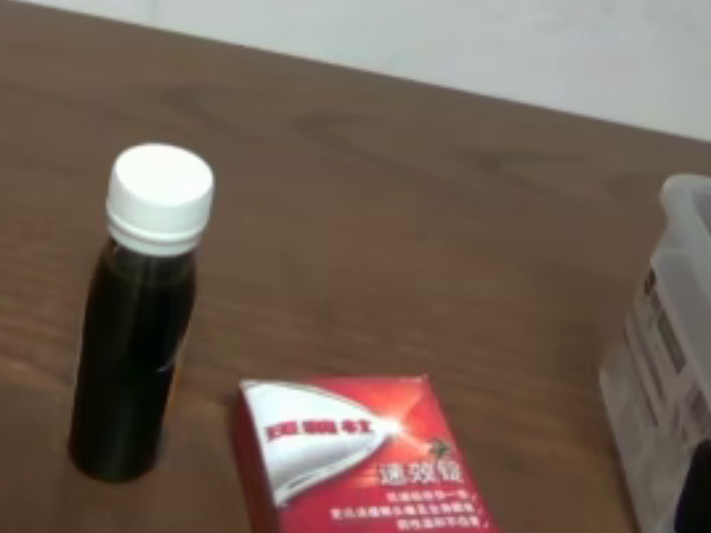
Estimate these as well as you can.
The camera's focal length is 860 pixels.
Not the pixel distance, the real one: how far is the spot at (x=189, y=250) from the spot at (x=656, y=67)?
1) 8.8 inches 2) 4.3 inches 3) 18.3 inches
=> 3) 18.3 inches
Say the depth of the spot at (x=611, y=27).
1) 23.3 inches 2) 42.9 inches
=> 1) 23.3 inches
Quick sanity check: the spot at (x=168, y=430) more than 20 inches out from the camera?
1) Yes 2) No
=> 2) No
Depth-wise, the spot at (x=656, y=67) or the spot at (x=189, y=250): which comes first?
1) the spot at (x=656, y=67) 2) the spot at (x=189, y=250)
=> 2) the spot at (x=189, y=250)
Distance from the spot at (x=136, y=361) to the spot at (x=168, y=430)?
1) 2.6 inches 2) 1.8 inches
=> 1) 2.6 inches
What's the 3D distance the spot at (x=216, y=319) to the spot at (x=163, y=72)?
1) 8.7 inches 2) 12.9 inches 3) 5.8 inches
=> 1) 8.7 inches
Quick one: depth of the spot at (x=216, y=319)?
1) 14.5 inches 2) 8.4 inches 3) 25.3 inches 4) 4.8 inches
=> 1) 14.5 inches
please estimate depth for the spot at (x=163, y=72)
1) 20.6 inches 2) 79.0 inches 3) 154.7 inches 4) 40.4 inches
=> 1) 20.6 inches
